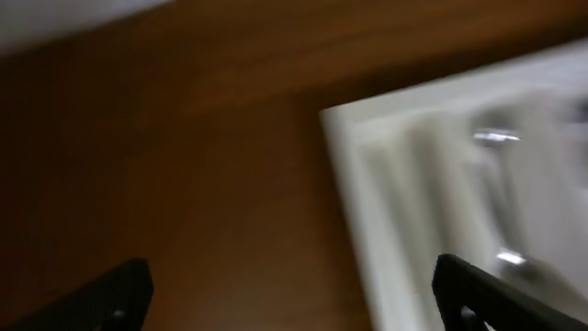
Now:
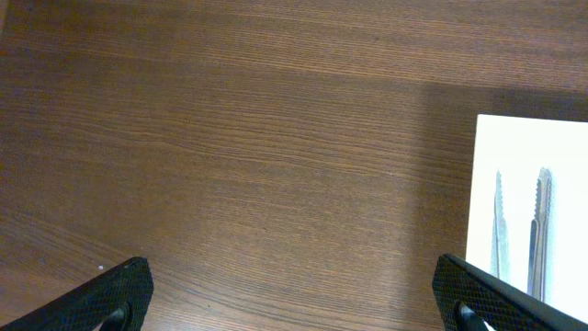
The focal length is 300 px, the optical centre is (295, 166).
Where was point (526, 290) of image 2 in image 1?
[440, 247]
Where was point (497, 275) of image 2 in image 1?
[411, 243]
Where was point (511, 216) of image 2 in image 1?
[405, 185]
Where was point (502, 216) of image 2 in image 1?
[398, 187]
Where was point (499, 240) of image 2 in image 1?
[402, 210]
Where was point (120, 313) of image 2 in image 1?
on the gripper
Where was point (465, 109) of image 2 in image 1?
[334, 102]
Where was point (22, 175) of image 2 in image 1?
out of view
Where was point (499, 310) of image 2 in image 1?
on the gripper
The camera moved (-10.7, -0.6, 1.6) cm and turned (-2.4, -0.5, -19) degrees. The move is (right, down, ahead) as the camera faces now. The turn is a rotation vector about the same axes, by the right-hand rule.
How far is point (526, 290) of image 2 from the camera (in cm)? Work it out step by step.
Same point in image 1: (440, 247)
Lens distortion: small
Without the rotation = (440, 247) rotated by (2.4, 0.5, 19) degrees = (409, 277)
Parallax in x = 409 - 526 = -117 px
Pixels from centre = 409 - 295 = 114 px
Depth = (focal length * move right - pixels from centre * move ahead) / parallax = (300 * (-10.7) - 114 * 1.6) / (-117) = (-3210 - 182.4) / (-117) = -3392.4 / (-117) = 29.0 cm
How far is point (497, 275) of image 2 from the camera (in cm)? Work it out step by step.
Same point in image 1: (411, 243)
Lens distortion: small
Without the rotation = (411, 243) rotated by (2.4, 0.5, 19) degrees = (383, 264)
Parallax in x = 383 - 497 = -114 px
Pixels from centre = 383 - 295 = 88 px
Depth = (focal length * move right - pixels from centre * move ahead) / parallax = (300 * (-10.7) - 88 * 1.6) / (-114) = (-3210 - 140.8) / (-114) = -3350.8 / (-114) = 29.4 cm
